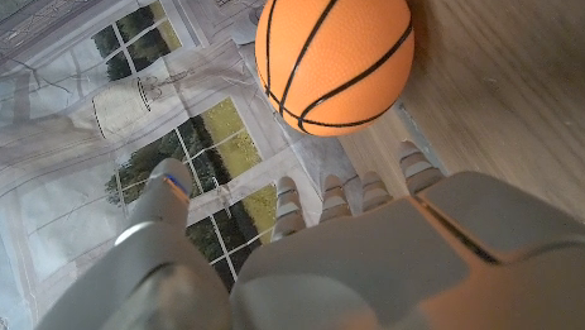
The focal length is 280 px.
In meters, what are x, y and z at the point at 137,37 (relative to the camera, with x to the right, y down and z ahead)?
(-0.380, -0.288, 0.674)

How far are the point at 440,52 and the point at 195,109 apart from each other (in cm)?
50.1

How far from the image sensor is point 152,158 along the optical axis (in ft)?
1.819

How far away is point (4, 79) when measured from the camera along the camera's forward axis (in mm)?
679

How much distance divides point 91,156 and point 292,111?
1.783ft

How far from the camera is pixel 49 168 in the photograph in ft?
1.765

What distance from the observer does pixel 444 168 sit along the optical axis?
24.8cm

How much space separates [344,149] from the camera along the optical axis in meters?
0.532

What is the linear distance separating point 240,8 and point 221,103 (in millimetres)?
241

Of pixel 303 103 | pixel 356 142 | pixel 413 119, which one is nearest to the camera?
pixel 303 103

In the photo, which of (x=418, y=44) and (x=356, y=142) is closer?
(x=418, y=44)

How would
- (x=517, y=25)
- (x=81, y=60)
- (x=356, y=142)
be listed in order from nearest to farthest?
(x=517, y=25) → (x=356, y=142) → (x=81, y=60)

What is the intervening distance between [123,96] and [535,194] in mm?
700

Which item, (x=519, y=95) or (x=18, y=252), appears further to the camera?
(x=18, y=252)

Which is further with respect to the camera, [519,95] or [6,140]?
[6,140]

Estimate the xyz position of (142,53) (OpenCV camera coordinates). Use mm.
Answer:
(-360, -246, 661)

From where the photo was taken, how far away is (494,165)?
0.188 meters

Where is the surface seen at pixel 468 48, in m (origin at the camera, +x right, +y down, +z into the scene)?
(0.104, -0.064, 0.164)

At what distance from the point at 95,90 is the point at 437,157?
28.07 inches

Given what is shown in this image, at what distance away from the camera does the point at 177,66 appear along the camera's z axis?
637mm

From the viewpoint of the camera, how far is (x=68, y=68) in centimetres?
67.8

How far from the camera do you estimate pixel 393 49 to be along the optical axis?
0.539ft

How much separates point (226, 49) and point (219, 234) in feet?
1.260
